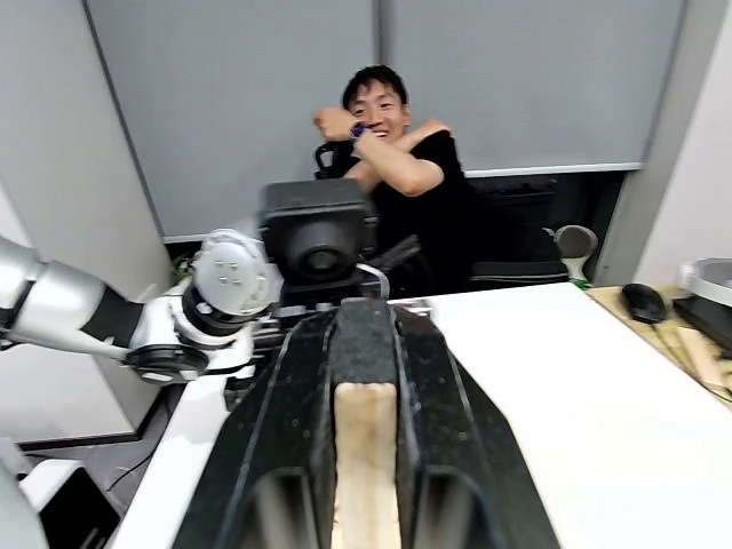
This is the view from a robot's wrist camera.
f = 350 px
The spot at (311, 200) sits 14.5 cm from the camera.
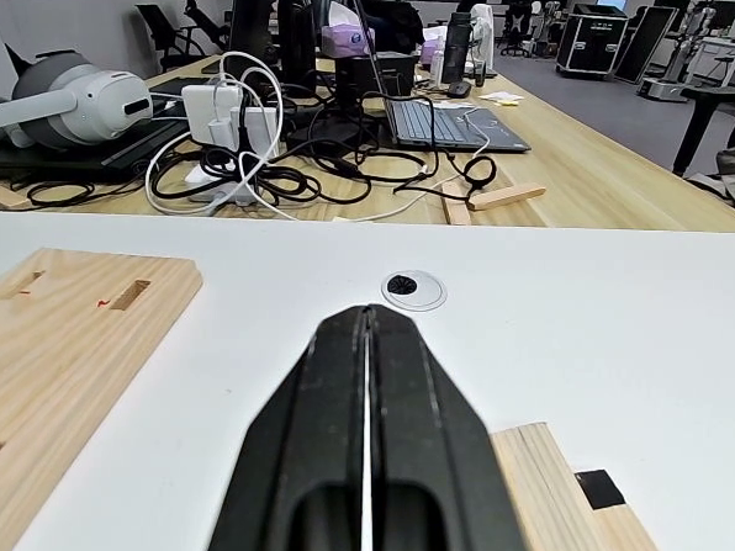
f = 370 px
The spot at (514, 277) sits 34.8 cm from the camera.
